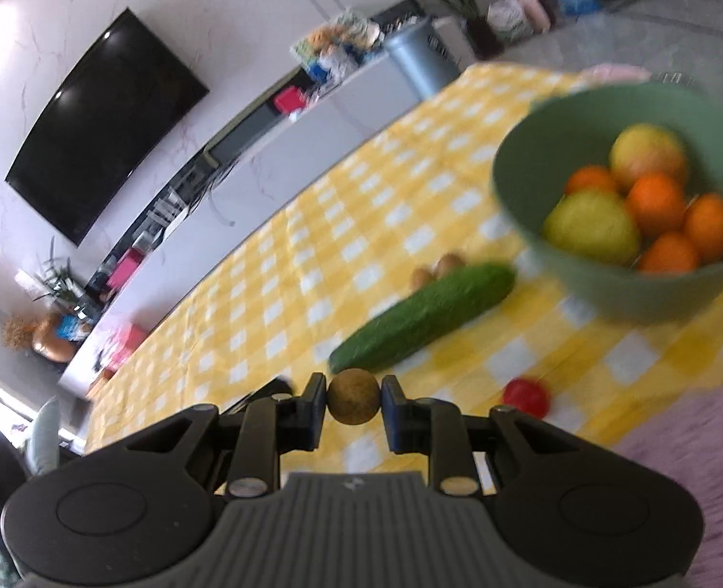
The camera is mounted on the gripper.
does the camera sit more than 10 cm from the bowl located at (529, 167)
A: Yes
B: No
A
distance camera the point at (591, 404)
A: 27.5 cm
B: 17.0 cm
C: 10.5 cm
B
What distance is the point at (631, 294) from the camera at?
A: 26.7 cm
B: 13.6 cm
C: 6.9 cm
B
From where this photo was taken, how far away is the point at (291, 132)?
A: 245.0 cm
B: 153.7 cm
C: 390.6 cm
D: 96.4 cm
B
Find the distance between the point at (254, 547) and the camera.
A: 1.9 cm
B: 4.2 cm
B
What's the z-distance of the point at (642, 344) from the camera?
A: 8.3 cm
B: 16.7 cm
B
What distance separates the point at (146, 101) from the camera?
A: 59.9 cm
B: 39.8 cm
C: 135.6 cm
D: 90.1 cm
C
